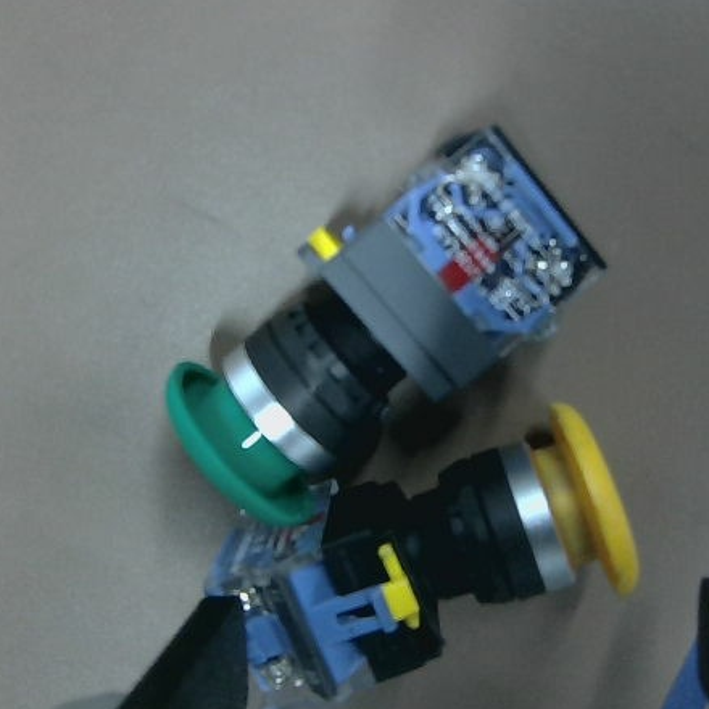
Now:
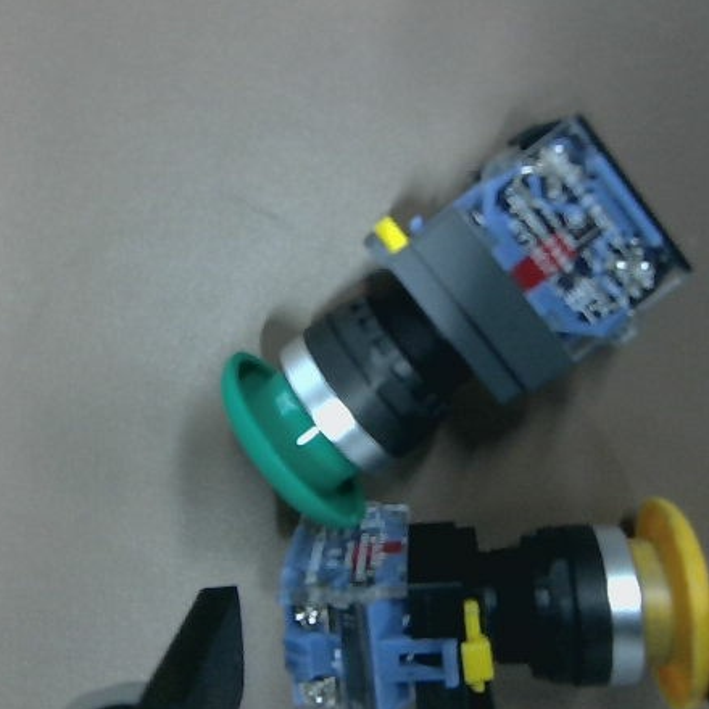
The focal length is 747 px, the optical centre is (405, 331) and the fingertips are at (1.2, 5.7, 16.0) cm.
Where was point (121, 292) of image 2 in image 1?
[64, 292]
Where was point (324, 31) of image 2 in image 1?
[263, 43]
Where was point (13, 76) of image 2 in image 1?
out of view
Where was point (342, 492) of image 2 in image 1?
[288, 492]
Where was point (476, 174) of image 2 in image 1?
[403, 183]
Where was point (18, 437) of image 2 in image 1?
out of view
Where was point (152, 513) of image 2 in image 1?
[99, 512]
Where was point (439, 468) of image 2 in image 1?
[382, 468]
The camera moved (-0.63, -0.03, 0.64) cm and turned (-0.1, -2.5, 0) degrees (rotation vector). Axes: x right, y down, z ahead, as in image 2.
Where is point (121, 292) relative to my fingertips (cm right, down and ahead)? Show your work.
In image 1: (64, 292)
Lens distortion: small
With the camera's turn undone = (64, 292) rotated by (0.1, 2.5, 0) degrees = (103, 291)
Disparity in x = 103 - 121 = -18 px
Pixels from centre = 103 - 405 = -302 px
Depth = (focal length * move right - pixels from centre * move ahead) / disparity = (747 * (-0.63) - (-302) * 0.64) / (-18) = (-470.61 - (-193.28)) / (-18) = -277.33 / (-18) = 15.4 cm
Right of the camera = (x - centre x) * depth / focal length = (121 - 405) * 15.4 / 747 = -5.9 cm
Down from the camera = (y - centre y) * depth / focal length = (292 - 331) * 15.4 / 747 = -0.8 cm
From the fingertips = (right, down, depth) - fingertips = (-5.9, -0.8, 15.4) - (1.2, 5.7, 16.0) = (-7.1, -6.5, -0.6) cm
Between the fingers? no
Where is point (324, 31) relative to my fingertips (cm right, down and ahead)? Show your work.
In image 1: (263, 43)
Lens distortion: small
With the camera's turn undone = (263, 43) rotated by (0.1, 2.5, 0) degrees = (296, 44)
Disparity in x = 296 - 324 = -28 px
Pixels from centre = 296 - 405 = -109 px
Depth = (focal length * move right - pixels from centre * move ahead) / disparity = (747 * (-0.63) - (-109) * 0.64) / (-28) = (-470.61 - (-69.76)) / (-28) = -400.85 / (-28) = 14.3 cm
Right of the camera = (x - centre x) * depth / focal length = (324 - 405) * 14.3 / 747 = -1.6 cm
Down from the camera = (y - centre y) * depth / focal length = (31 - 331) * 14.3 / 747 = -5.7 cm
From the fingertips = (right, down, depth) - fingertips = (-1.6, -5.7, 14.3) - (1.2, 5.7, 16.0) = (-2.8, -11.4, -1.7) cm
Between the fingers? no
